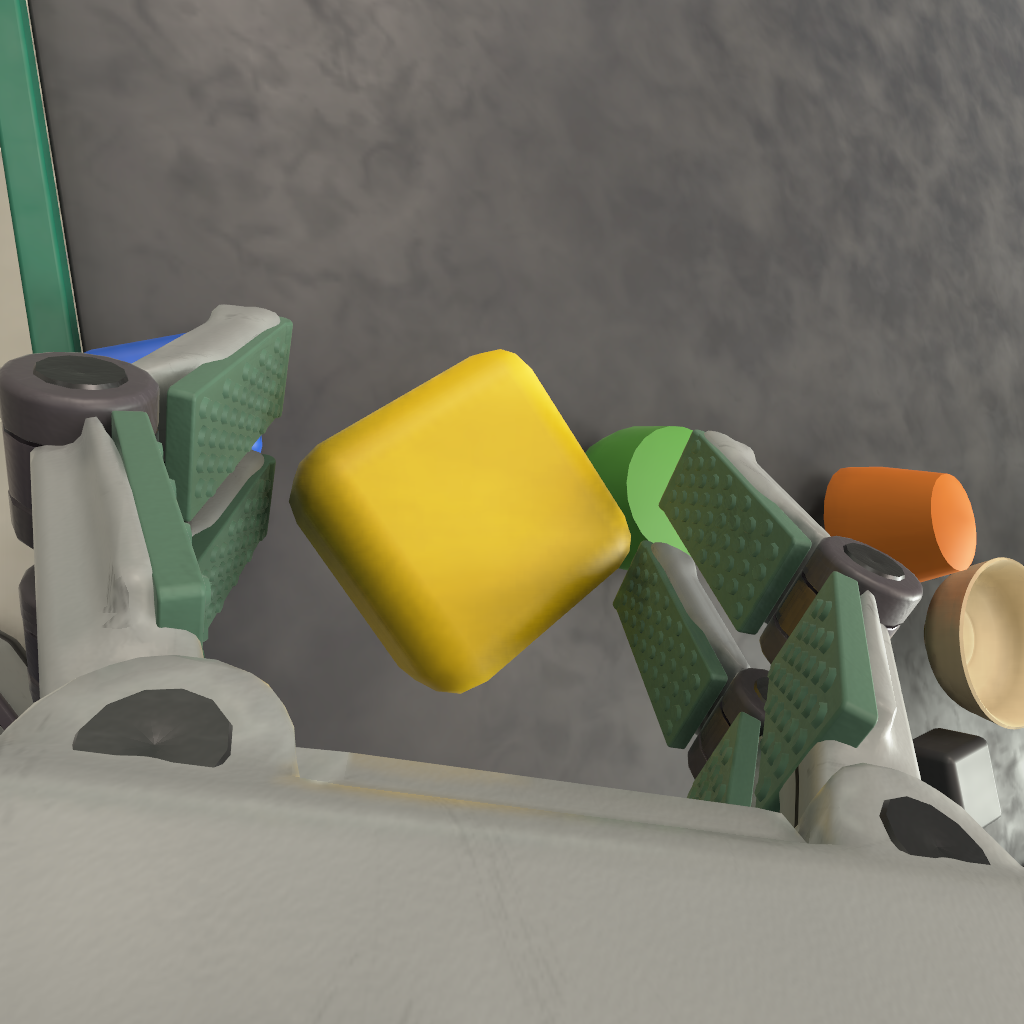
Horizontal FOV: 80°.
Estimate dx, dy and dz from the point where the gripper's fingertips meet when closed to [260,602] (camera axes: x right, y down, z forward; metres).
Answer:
(-0.116, 0.046, 0.170)

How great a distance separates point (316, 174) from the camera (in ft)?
1.09

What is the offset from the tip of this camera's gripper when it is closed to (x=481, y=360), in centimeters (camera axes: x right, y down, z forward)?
(0.1, -3.1, 0.2)

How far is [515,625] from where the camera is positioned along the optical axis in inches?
4.86

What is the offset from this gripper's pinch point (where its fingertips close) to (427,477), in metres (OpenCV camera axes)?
(-0.009, -0.005, -0.009)

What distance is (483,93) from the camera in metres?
0.38

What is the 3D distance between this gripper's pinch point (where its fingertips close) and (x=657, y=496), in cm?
20.9

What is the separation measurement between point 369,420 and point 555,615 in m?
0.06

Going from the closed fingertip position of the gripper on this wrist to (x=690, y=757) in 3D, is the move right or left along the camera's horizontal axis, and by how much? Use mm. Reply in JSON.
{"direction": "right", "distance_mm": 42}

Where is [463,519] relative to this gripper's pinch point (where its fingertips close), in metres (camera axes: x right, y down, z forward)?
(-0.002, 0.003, -0.007)

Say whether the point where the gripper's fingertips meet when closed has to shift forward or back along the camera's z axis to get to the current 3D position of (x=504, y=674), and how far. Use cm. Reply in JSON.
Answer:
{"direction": "forward", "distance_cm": 22.0}

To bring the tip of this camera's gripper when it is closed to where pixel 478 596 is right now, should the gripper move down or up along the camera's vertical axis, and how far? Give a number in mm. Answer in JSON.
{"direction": "down", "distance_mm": 19}

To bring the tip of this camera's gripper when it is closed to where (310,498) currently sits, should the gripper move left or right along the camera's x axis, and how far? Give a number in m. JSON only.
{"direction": "left", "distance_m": 0.031}

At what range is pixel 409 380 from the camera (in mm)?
343

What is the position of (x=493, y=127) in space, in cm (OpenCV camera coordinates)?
(-1.2, -24.2, 38.3)

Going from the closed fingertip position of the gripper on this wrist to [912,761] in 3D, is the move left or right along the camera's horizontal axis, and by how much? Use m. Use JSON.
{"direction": "right", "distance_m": 0.050}

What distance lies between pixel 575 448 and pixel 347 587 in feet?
0.19

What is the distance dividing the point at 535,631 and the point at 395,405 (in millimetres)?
55

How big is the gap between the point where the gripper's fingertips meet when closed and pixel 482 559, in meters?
0.01

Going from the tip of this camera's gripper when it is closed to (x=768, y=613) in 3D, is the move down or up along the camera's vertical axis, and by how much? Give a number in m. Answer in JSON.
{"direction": "down", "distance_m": 0.019}
